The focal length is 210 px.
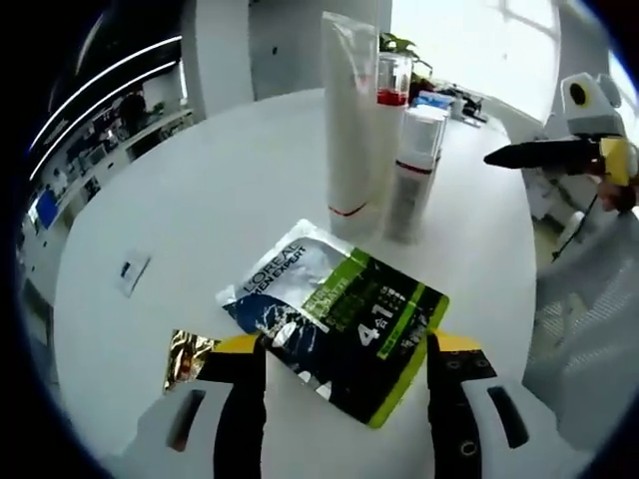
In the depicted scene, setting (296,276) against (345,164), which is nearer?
(345,164)

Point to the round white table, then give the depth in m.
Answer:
(200, 180), 0.294 m

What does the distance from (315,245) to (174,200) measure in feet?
0.869

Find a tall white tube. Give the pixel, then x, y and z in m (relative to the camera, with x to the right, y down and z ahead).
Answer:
(349,110), at (0.006, -0.084, 0.112)

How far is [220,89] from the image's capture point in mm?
1633

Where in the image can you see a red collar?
(392, 95)

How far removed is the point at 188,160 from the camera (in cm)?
36.6

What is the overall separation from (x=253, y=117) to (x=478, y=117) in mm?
1065

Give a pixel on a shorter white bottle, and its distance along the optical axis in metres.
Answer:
[414, 170], 0.138 metres

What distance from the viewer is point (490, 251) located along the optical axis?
192 mm

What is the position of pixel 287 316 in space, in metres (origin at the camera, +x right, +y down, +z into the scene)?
(-0.039, 0.052, 0.146)

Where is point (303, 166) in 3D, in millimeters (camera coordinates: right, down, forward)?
(-56, -120, 301)

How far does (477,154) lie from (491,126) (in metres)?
0.655

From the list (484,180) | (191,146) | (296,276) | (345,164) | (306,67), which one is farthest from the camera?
(306,67)

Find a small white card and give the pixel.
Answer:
(133, 271)

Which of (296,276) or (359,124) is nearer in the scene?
(359,124)

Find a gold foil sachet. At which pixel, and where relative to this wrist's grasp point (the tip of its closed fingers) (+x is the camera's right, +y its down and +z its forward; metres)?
(188, 354), offset (-0.119, 0.037, -0.005)

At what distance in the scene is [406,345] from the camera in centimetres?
13.2

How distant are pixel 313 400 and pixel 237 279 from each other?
11.8 cm

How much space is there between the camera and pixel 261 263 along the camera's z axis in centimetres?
18.1

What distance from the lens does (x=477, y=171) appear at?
325mm

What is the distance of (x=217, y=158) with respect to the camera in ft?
1.149

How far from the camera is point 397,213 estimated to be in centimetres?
17.2
